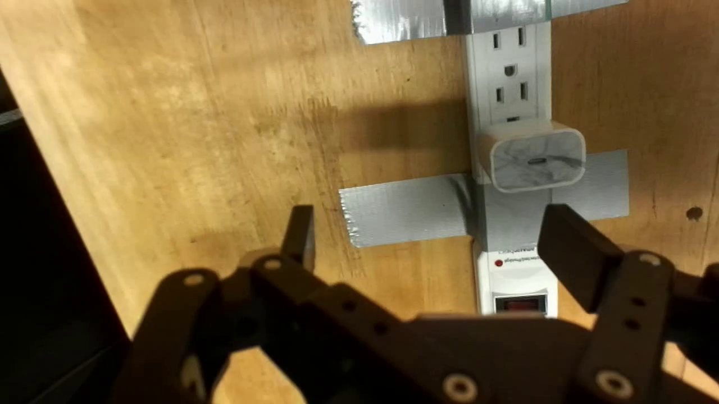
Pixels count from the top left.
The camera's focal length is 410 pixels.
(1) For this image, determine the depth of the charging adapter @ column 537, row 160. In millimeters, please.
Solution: 196 millimeters
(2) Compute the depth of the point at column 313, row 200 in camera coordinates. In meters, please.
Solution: 0.299 meters
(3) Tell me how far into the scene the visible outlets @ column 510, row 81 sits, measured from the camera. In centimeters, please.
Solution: 23.0 centimeters
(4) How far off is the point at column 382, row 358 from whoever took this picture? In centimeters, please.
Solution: 7.3 centimeters
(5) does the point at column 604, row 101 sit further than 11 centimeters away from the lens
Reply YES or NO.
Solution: YES
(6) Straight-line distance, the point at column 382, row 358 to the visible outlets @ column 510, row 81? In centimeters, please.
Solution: 20.0 centimeters
